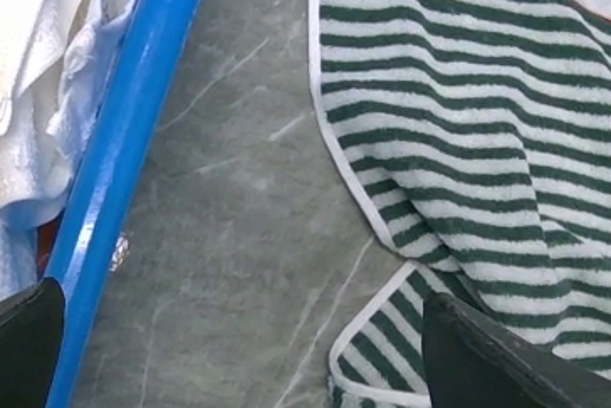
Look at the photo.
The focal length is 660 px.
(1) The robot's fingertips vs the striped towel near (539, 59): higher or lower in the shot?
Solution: lower
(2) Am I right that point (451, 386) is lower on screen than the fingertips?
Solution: yes
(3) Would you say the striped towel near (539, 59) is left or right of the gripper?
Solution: right
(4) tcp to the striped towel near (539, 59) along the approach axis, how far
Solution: 26.6 centimetres
